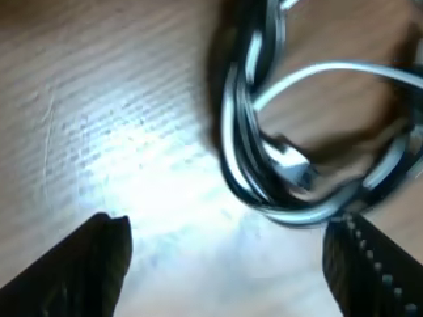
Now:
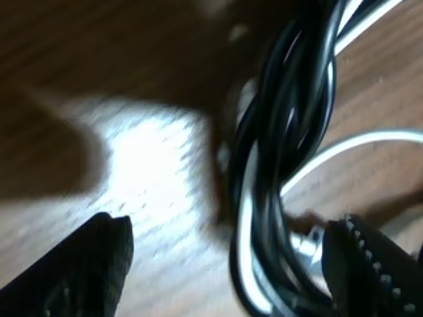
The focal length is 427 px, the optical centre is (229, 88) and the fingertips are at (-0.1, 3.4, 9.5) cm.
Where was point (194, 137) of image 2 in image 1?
[195, 66]
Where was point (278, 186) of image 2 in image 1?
[251, 99]
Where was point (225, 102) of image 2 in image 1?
[216, 44]
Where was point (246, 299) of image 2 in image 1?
[232, 180]
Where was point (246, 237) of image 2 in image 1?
[229, 130]
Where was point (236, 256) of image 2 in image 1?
[223, 148]
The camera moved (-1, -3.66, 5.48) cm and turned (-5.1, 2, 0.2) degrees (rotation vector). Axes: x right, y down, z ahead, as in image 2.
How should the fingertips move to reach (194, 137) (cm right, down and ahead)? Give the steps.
In image 1: (195, 66)
Lens distortion: small
Corrected for the turn = (195, 66) rotated by (5.1, -2, -0.2) degrees = (179, 28)
Disparity in y = 28 − 137 = -109 px
Pixels from centre = 28 − 88 = -60 px
Depth = (focal length × move down − pixels from centre × move ahead) ÷ disparity = (427 × (-3.66) − (-60) × 5.48) ÷ (-109) = (-1562.82 − (-328.8)) ÷ (-109) = -1234.02 ÷ (-109) = 11.3 cm
Right of the camera = (x − centre x) × depth ÷ focal length = (194 − 229) × 11.3 ÷ 427 = -0.9 cm
Down from the camera = (y − centre y) × depth ÷ focal length = (137 − 88) × 11.3 ÷ 427 = 1.3 cm
From the fingertips = (right, down, depth) − fingertips = (-0.9, 1.3, 11.3) − (-0.1, 3.4, 9.5) = (-0.8, -2.1, 1.8) cm
Between the fingers? no
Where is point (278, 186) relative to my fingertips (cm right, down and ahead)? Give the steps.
In image 1: (251, 99)
Lens distortion: small
Corrected for the turn = (251, 99) rotated by (5.1, -2, -0.2) degrees = (236, 61)
Disparity in y = 61 − 186 = -125 px
Pixels from centre = 61 − 88 = -27 px
Depth = (focal length × move down − pixels from centre × move ahead) ÷ disparity = (427 × (-3.66) − (-27) × 5.48) ÷ (-125) = (-1562.82 − (-147.96)) ÷ (-125) = -1414.86 ÷ (-125) = 11.3 cm
Right of the camera = (x − centre x) × depth ÷ focal length = (278 − 229) × 11.3 ÷ 427 = 1.3 cm
Down from the camera = (y − centre y) × depth ÷ focal length = (186 − 88) × 11.3 ÷ 427 = 2.6 cm
From the fingertips = (right, down, depth) − fingertips = (1.3, 2.6, 11.3) − (-0.1, 3.4, 9.5) = (1.4, -0.8, 1.8) cm
Between the fingers? no
